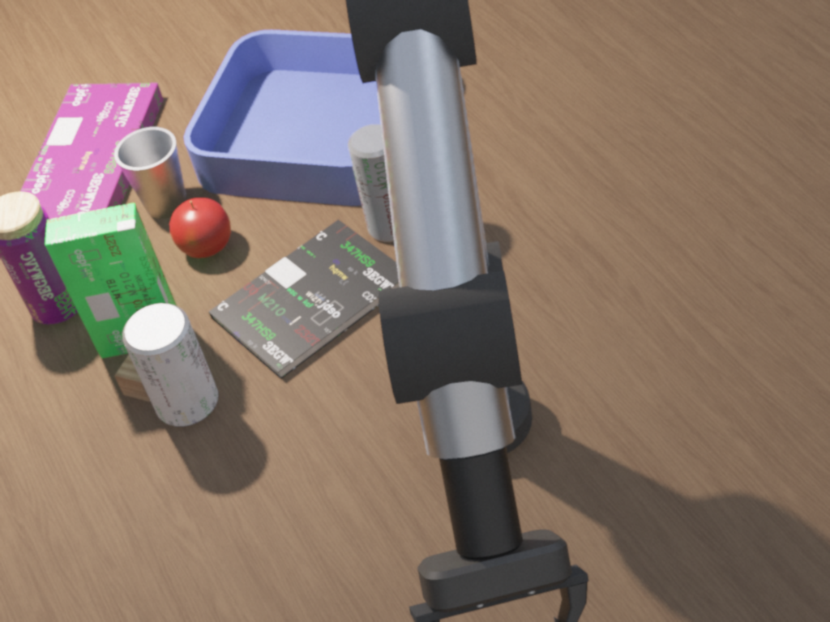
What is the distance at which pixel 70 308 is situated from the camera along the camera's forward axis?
1519 mm

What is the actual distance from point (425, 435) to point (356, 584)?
433mm

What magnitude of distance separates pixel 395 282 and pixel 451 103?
1.977 feet

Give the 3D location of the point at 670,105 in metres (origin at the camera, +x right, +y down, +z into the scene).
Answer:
(0.301, -0.242, 1.623)

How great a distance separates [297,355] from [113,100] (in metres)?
0.51

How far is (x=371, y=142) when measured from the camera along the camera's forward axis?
1452mm

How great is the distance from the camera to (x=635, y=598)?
1.21 metres

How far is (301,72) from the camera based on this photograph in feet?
5.78

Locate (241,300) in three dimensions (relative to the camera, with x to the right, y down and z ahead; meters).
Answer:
(-0.188, -0.012, 1.496)

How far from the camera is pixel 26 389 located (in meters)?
1.47

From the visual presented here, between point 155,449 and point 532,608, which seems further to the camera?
point 155,449

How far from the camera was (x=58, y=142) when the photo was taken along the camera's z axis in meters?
1.70

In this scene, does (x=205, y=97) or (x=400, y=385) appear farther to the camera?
(x=205, y=97)

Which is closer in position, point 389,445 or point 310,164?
point 389,445

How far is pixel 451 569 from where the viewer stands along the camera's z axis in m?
0.85

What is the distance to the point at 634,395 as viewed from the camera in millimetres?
1351

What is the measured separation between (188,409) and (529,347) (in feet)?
1.15
